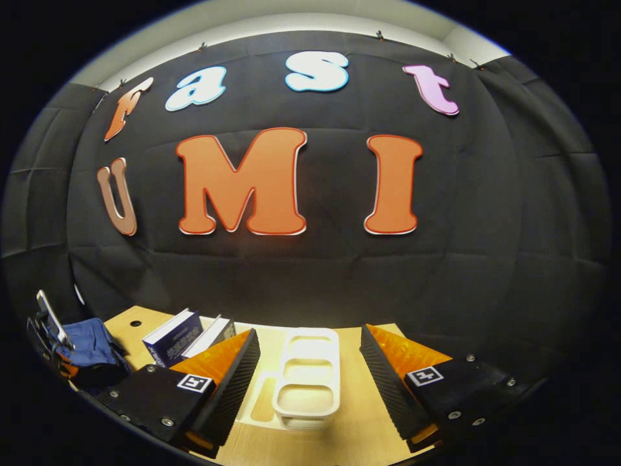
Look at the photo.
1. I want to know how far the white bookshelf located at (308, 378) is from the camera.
That's 254 millimetres.
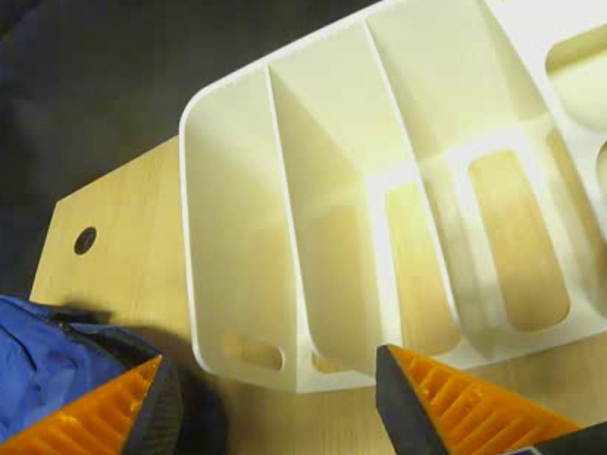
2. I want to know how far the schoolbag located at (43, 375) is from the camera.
That's 419 millimetres.
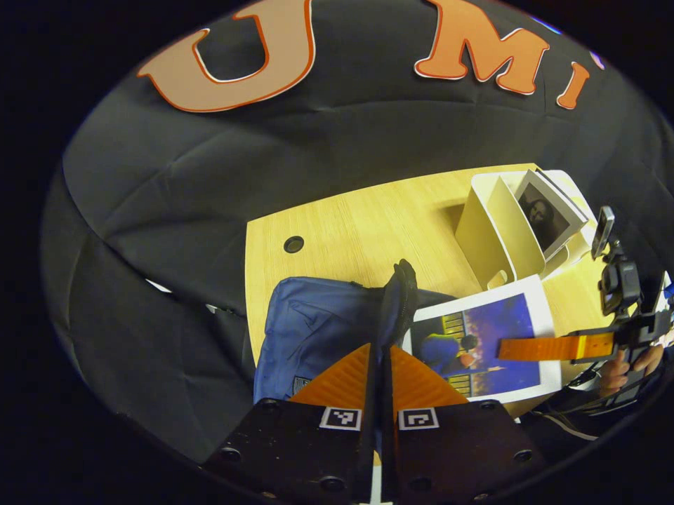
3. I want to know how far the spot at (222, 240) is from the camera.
That's 625 millimetres.
